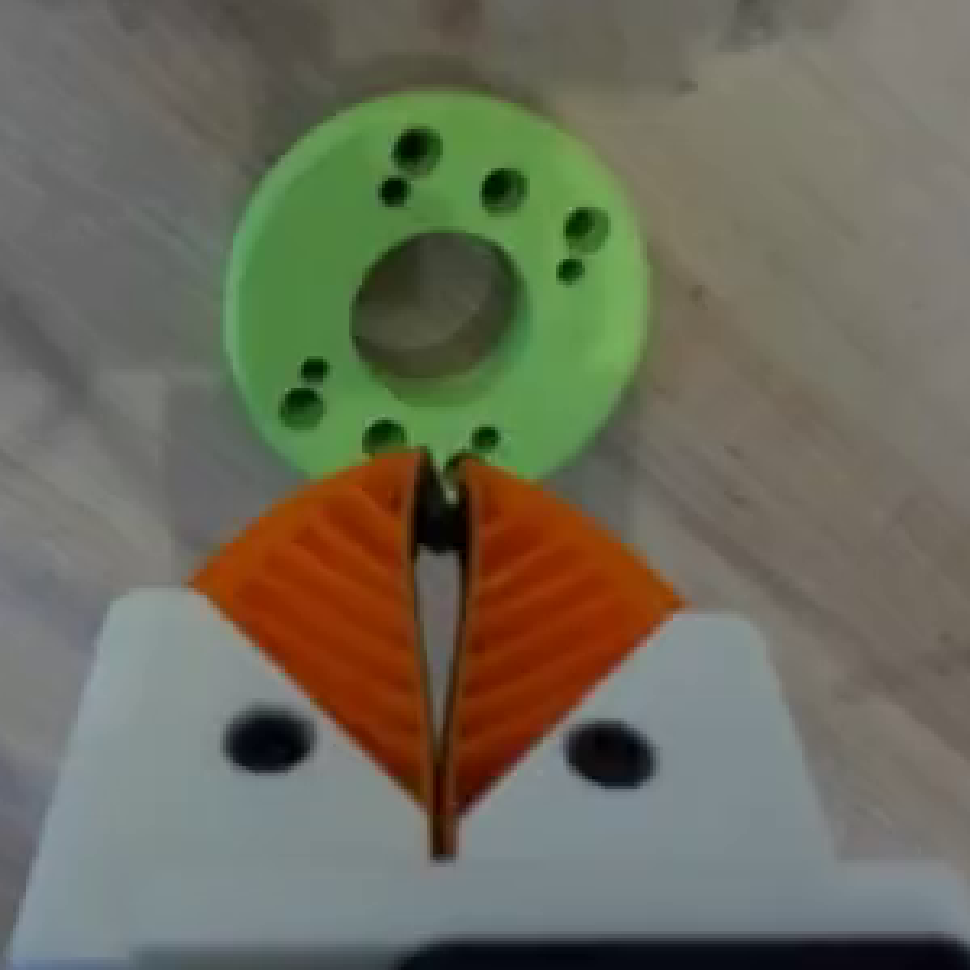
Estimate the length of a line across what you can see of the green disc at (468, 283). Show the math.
Real span ≈ 8.7 cm
Edge pixels: (228, 280), (648, 286)
Span in pixels = sqrt((648 - 228)^2 + (286 - 280)^2) = 420 px
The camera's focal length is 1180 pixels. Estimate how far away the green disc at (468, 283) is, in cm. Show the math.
Distance from the camera = focal length * real span / span in pixels = 1180 * 8.7 / 420 = 24.4 cm
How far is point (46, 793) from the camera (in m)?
0.300
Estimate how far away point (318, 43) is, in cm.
23.9
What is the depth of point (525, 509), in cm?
18.1
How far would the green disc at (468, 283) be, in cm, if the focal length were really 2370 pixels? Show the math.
Distance from the camera = focal length * real span / span in pixels = 2370 * 8.7 / 420 = 49.1 cm
